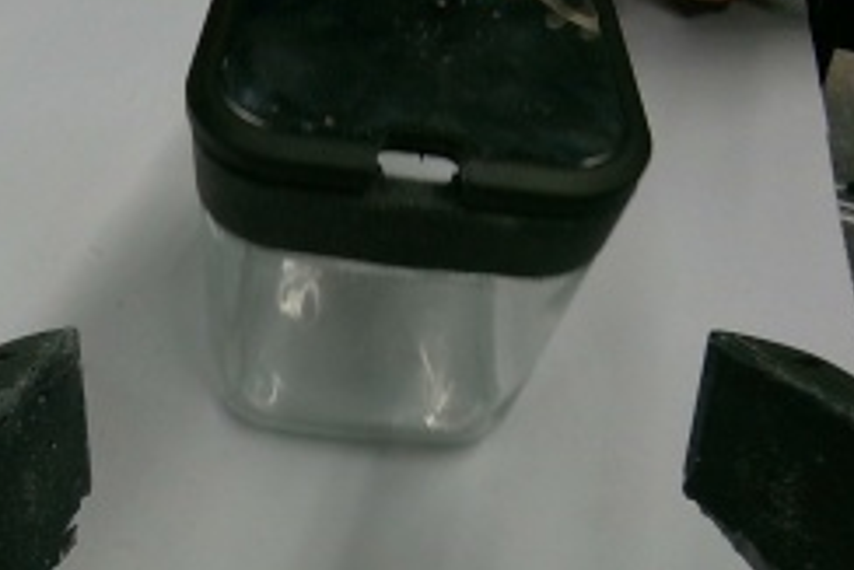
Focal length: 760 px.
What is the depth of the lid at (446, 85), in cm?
12.3
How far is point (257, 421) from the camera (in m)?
0.180
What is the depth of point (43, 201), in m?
0.221
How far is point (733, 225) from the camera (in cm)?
23.6
